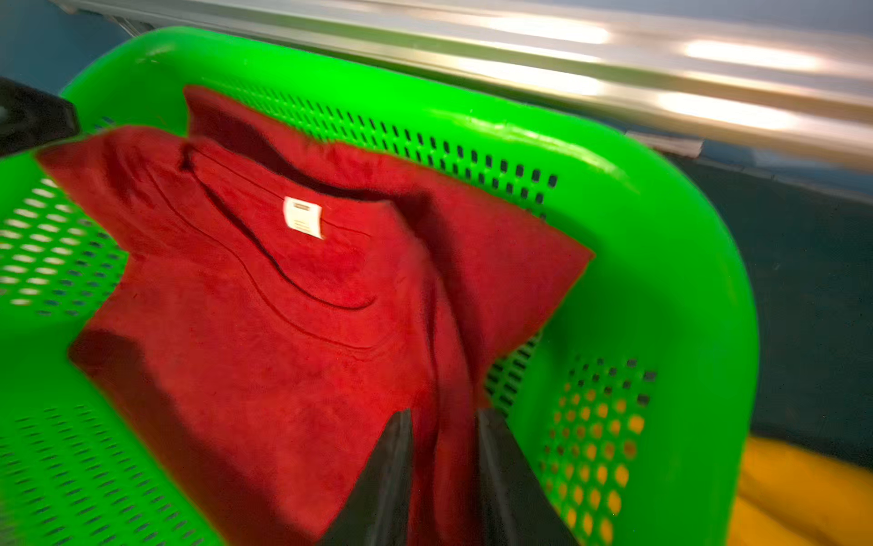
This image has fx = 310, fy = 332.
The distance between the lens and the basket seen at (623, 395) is 113 mm.
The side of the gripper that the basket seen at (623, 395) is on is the right.
